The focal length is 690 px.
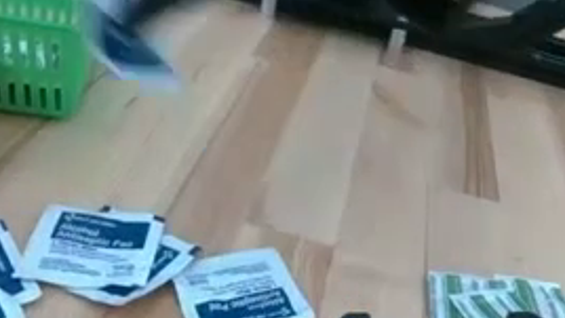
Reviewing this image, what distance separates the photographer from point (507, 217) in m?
0.366

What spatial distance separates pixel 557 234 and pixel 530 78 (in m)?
0.234

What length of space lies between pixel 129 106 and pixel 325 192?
124 mm

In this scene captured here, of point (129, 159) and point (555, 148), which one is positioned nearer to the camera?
point (129, 159)

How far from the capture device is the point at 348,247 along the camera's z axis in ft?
1.051

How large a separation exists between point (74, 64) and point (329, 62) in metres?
0.209

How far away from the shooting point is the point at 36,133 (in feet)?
1.185

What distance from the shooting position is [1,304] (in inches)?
10.08

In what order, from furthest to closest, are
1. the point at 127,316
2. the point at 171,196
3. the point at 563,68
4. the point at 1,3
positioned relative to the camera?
1. the point at 563,68
2. the point at 1,3
3. the point at 171,196
4. the point at 127,316

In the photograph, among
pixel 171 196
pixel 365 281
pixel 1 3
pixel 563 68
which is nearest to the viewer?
pixel 365 281

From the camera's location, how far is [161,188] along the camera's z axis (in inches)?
13.27

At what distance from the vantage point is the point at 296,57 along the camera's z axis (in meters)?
0.506

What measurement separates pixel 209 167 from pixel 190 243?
0.214 feet

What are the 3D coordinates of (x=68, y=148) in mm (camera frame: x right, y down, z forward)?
(-103, -4, 355)

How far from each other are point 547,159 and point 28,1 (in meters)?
0.334

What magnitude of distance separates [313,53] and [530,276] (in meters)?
0.256

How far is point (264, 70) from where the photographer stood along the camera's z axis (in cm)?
47.8

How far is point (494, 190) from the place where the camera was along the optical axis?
0.392 metres

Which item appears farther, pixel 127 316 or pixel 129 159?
pixel 129 159

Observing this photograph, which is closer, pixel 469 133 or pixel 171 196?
pixel 171 196

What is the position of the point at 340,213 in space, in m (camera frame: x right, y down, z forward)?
(0.030, 0.028, 0.344)

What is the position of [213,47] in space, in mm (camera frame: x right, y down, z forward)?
(-45, -76, 494)

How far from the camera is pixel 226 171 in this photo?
360 millimetres
